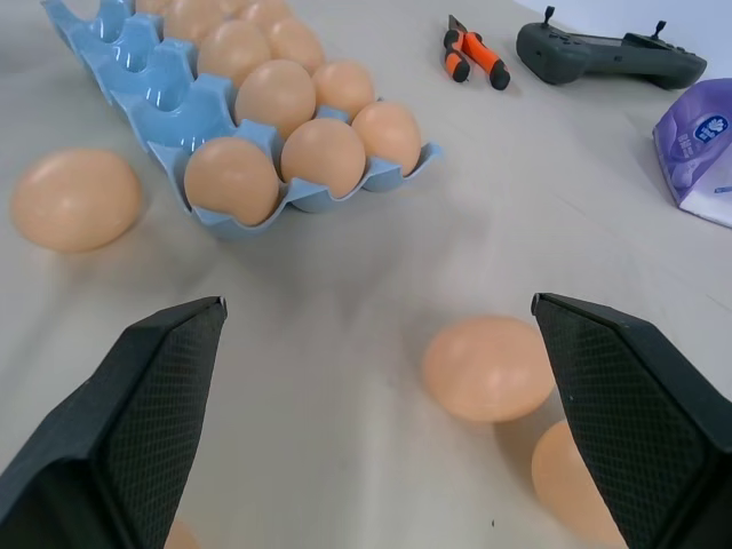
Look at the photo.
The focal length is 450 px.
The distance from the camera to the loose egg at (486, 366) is 0.164 meters.
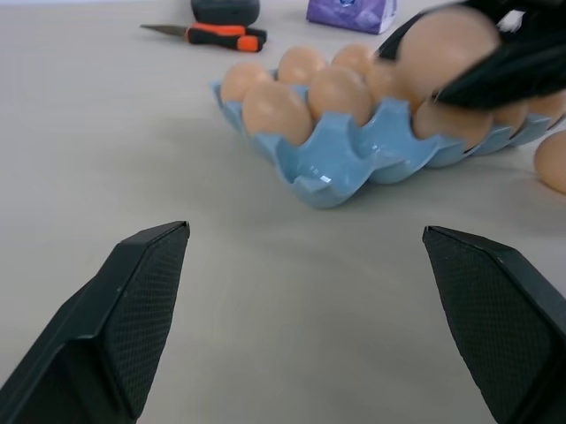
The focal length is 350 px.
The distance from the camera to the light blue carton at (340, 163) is 0.200 meters.
